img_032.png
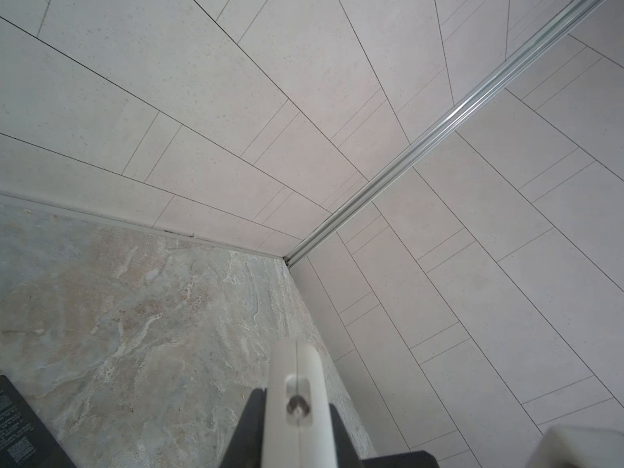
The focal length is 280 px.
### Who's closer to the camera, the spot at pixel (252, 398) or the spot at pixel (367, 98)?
the spot at pixel (252, 398)

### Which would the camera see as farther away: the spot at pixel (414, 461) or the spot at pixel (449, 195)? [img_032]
the spot at pixel (449, 195)

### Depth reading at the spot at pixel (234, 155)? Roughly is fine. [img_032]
51 centimetres

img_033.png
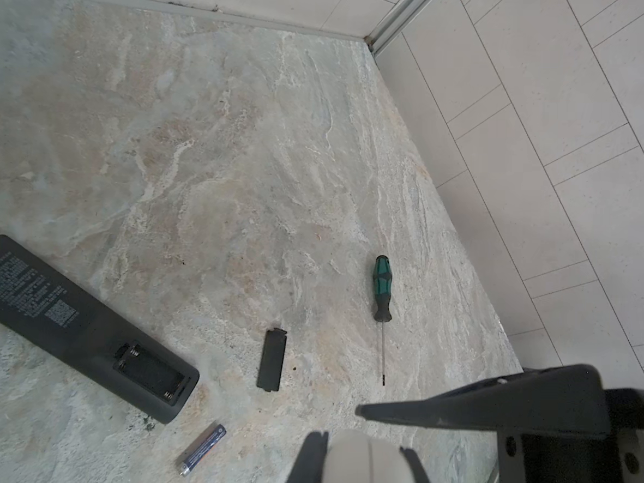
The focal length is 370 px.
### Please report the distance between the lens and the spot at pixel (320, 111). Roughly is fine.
57 centimetres

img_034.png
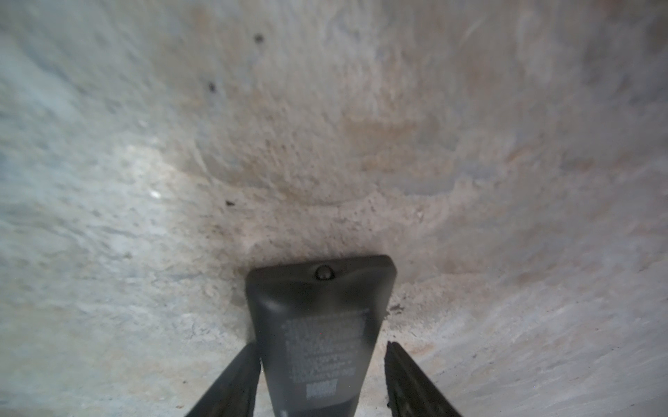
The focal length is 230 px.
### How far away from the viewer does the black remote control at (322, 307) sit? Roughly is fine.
7 centimetres

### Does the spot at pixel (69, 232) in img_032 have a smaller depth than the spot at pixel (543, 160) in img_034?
nope

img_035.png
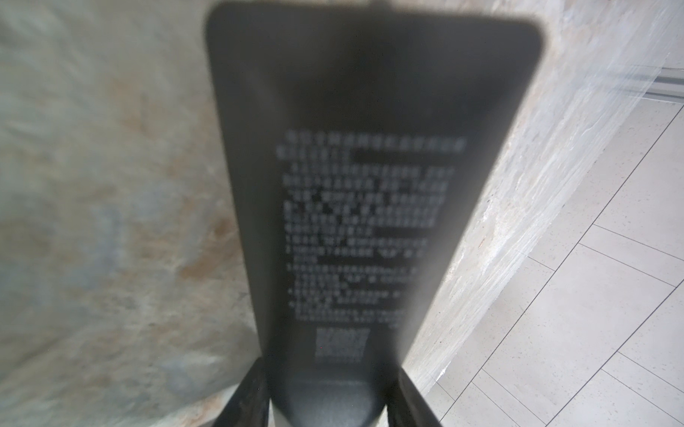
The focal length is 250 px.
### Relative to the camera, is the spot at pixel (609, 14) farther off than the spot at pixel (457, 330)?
nope

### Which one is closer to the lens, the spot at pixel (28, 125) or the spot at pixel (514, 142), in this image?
the spot at pixel (28, 125)

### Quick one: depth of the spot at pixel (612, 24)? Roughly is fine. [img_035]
17 centimetres

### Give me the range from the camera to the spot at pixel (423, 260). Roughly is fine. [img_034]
8 centimetres

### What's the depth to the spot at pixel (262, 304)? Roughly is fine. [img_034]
7 centimetres

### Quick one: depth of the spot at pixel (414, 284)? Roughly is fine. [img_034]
9 centimetres

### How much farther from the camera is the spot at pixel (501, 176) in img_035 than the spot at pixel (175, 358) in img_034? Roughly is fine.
8 centimetres

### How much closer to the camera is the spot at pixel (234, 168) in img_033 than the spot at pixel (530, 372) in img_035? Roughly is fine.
7 centimetres

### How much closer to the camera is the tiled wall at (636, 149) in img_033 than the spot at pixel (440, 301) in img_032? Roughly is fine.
16 centimetres

